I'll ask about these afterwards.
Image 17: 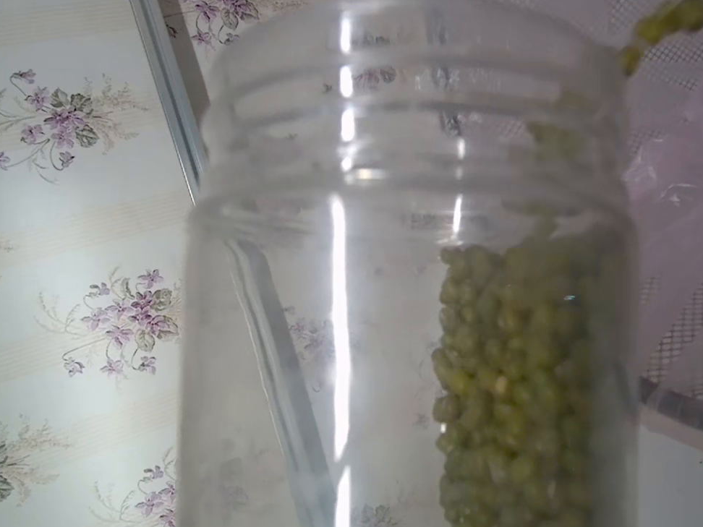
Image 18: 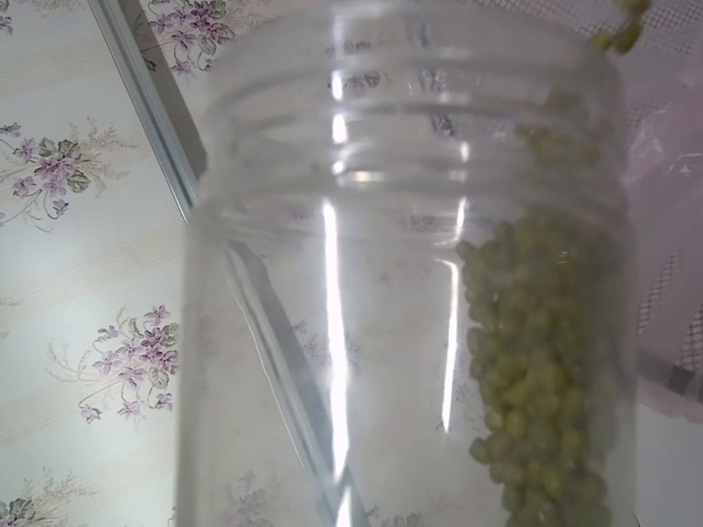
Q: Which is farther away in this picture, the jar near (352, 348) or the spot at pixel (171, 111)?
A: The spot at pixel (171, 111).
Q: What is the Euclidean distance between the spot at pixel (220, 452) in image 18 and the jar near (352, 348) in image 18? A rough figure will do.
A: 2 cm.
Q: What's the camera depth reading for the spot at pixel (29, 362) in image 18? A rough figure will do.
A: 58 cm.
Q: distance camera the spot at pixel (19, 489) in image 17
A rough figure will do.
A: 56 cm.
